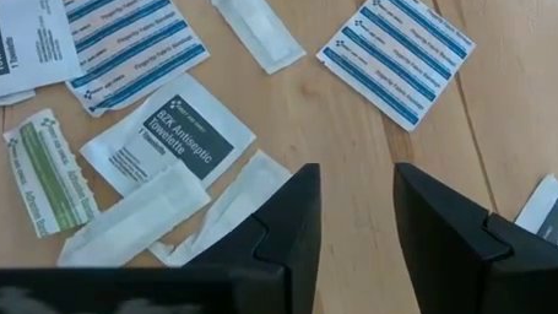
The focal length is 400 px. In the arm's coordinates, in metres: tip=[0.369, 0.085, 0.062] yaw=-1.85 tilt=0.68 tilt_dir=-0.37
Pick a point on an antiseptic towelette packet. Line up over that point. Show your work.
Antiseptic towelette packet: at (171, 137)
Going straight down, the gripper lands at: (340, 209)
Gap right in the image ≈ -0.075 m
Gap up in the image ≈ 0.029 m
Image right, in the arm's axes = (cos(yaw), sin(yaw)) = (cos(-1.85), sin(-1.85)) = (-0.276, -0.961)
Image up, in the arm's axes = (-sin(yaw), cos(yaw)) = (0.961, -0.276)
Move = gap right × image right + gap up × image up = -0.075 × (-0.276, -0.961) + 0.029 × (0.961, -0.276) = (0.049, 0.064) m
New position = tip + move = (0.369, 0.085) + (0.049, 0.064) = (0.418, 0.149) m
Distance to move = √(0.049² + 0.064²) = 0.081 m
Lined up to begin with (within 0.02 m)? 0.081 ≥ 0.02, so no
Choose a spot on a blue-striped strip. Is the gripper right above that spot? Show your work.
Blue-striped strip: at (395, 53)
Going straight down, the gripper lands at: (340, 209)
Gap right in the image ≈ 0.029 m
Gap up in the image ≈ 0.078 m
Image right, in the arm's axes = (cos(yaw), sin(yaw)) = (cos(-1.85), sin(-1.85)) = (-0.276, -0.961)
Image up, in the arm's axes = (-sin(yaw), cos(yaw)) = (0.961, -0.276)
Move = gap right × image right + gap up × image up = 0.029 × (-0.276, -0.961) + 0.078 × (0.961, -0.276) = (0.067, -0.049) m
New position = tip + move = (0.369, 0.085) + (0.067, -0.049) = (0.436, 0.036) m
Distance to move = √(0.067² + (-0.049)²) = 0.083 m
Lined up (within 0.02 m)? 0.083 ≥ 0.02, so no
